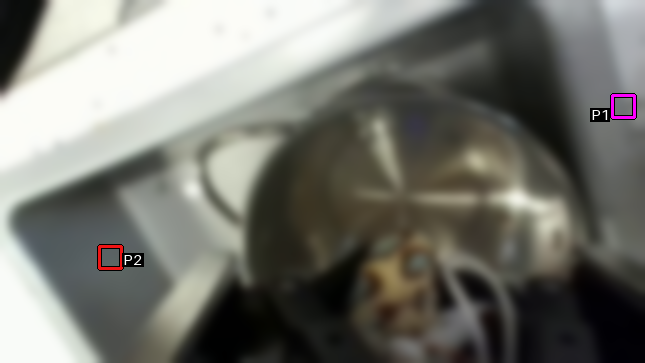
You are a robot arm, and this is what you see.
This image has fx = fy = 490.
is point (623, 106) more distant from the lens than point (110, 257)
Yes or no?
No

